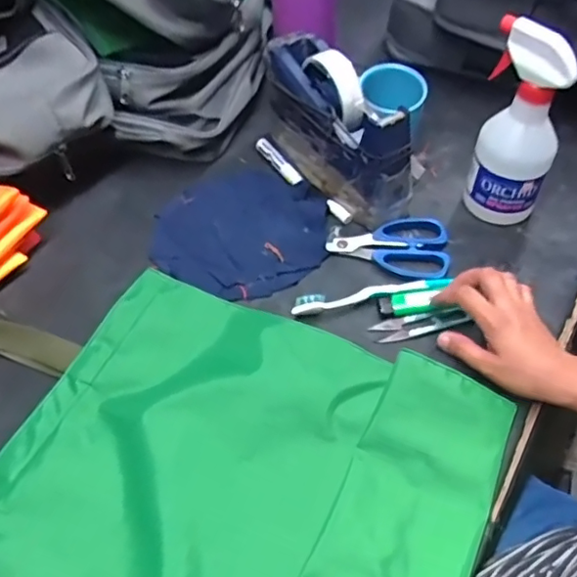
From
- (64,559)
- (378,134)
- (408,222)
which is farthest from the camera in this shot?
(408,222)

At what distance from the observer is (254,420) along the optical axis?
0.461 meters

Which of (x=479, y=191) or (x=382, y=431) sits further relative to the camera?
(x=479, y=191)

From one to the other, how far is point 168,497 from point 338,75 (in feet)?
1.368

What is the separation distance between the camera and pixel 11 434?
47.3 centimetres

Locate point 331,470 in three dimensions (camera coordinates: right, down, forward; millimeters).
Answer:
(34, 147, 440)

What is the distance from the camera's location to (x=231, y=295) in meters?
0.550

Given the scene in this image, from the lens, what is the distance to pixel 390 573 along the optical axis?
37.3 cm

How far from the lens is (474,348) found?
0.473 m

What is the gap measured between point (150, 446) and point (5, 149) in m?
0.306

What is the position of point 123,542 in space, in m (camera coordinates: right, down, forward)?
(-0.121, 0.188, 0.416)

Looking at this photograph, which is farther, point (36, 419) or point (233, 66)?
point (233, 66)

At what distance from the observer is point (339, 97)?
1.877 ft

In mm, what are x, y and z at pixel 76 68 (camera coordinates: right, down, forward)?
(-201, -209, 590)

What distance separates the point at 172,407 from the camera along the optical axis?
1.530ft

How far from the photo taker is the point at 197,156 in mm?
668

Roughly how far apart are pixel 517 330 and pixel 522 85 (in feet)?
0.756

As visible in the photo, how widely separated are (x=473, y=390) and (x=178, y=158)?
1.374 ft

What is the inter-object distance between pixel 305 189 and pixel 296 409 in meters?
0.257

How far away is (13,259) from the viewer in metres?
0.568

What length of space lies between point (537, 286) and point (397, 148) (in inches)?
7.69

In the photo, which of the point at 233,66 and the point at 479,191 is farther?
the point at 233,66

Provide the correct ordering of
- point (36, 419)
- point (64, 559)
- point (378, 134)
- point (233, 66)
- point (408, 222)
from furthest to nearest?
point (233, 66) > point (408, 222) > point (378, 134) > point (36, 419) > point (64, 559)
